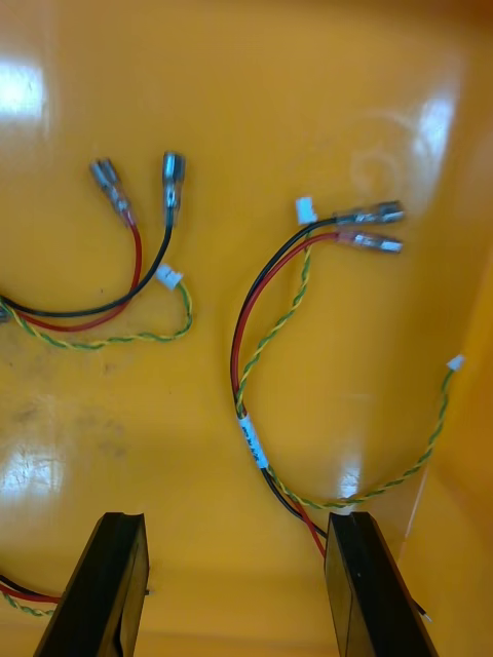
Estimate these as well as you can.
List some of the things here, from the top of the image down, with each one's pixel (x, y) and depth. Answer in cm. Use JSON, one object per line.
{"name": "wire harness", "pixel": [104, 172], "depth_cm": 12.7}
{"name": "wire harness", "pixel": [303, 239], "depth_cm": 14.0}

